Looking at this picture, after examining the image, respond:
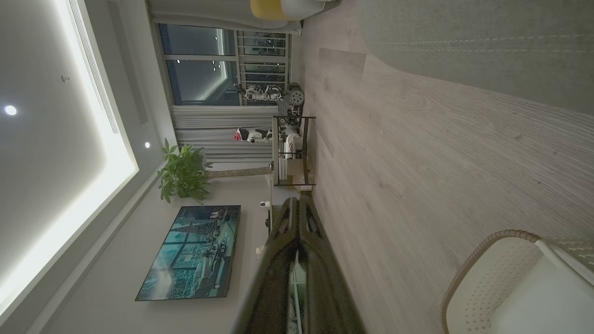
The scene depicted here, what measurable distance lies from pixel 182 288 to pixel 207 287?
20.9 cm

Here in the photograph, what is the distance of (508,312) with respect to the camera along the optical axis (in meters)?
0.415

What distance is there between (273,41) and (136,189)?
296.1 centimetres

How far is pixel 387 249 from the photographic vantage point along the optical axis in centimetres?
101.7

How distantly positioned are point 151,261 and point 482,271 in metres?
2.654

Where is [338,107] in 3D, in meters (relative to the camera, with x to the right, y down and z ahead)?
(0.298, -0.424, 1.621)

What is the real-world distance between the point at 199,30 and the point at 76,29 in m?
1.448

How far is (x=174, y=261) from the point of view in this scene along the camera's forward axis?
215.6cm

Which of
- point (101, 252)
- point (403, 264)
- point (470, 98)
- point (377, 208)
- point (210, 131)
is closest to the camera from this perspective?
point (470, 98)

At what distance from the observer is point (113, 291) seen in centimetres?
200.3

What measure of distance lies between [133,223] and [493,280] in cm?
326.2

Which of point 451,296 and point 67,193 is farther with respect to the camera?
point 67,193

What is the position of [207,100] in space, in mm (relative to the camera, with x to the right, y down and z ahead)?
(-1469, -1112, 3826)

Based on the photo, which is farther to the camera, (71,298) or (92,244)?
(92,244)

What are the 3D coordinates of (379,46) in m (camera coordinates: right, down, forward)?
(0.152, -0.222, 0.419)

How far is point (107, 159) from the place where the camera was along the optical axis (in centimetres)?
303.8

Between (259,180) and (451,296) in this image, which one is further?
(259,180)

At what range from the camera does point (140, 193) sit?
321.6cm

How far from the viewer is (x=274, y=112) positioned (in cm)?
371.5

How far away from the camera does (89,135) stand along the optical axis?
2.781 meters

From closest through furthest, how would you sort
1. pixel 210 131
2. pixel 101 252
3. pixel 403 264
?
pixel 403 264
pixel 101 252
pixel 210 131

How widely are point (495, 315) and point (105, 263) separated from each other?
2.994 metres

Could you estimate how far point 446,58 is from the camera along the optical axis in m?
0.282
